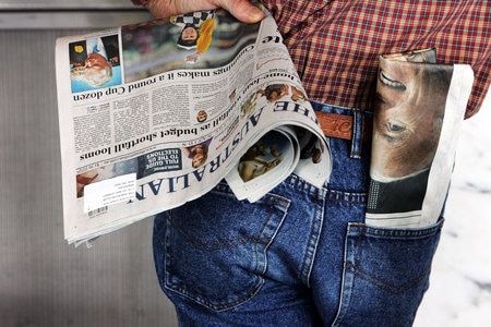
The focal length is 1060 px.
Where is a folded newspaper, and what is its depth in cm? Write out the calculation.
Position in the image: (178, 119)
Endpoints: (60, 141), (304, 93)
Size in pixels = sqrt((304 - 60)**2 + (141 - 93)**2) = 249 px
Actual size ~ 33.8 cm
Depth = focal length * actual size / size in pixels = 1060 * 33.8 / 249 = 143.9 cm
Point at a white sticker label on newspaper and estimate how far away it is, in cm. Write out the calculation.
Position in the image: (109, 192)
Endpoints: (84, 202), (135, 182)
Size in pixels = sqrt((135 - 84)**2 + (202 - 182)**2) = 55 px
Actual size ~ 7.4 cm
Depth = focal length * actual size / size in pixels = 1060 * 7.4 / 55 = 142.6 cm
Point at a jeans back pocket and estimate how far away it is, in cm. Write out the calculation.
Position in the image: (219, 247)
Endpoints: (168, 294), (277, 196)
Size in pixels = sqrt((277 - 168)**2 + (294 - 196)**2) = 147 px
Actual size ~ 20.9 cm
Depth = focal length * actual size / size in pixels = 1060 * 20.9 / 147 = 150.7 cm
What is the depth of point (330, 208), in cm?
145.0
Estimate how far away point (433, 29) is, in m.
1.395
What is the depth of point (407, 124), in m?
1.445
